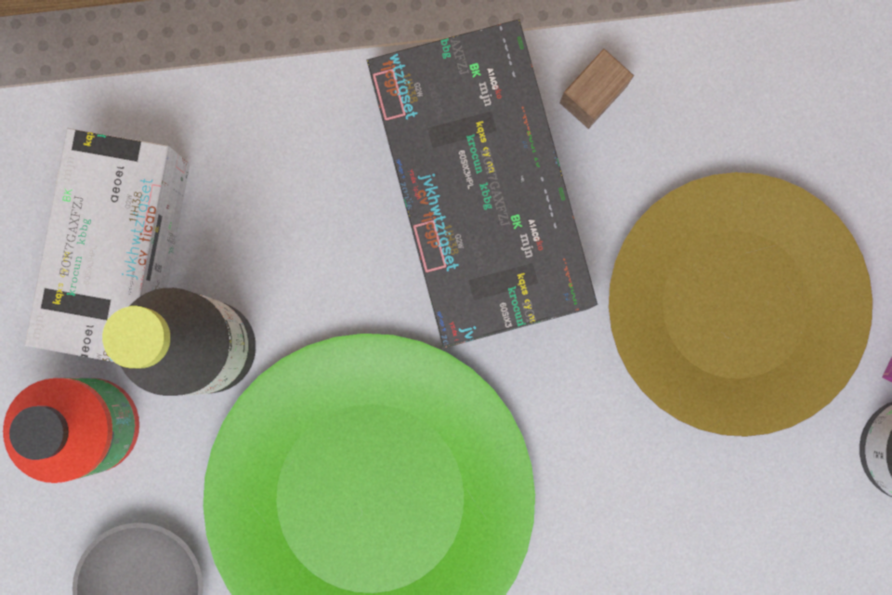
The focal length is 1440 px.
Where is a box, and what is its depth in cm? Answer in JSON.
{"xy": [104, 237], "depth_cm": 86.2}
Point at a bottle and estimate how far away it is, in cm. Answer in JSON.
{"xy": [70, 429], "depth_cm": 81.9}
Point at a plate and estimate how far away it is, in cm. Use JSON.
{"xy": [741, 304], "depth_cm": 93.1}
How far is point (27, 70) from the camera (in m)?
1.595
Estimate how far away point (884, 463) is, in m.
0.878
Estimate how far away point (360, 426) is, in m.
0.926
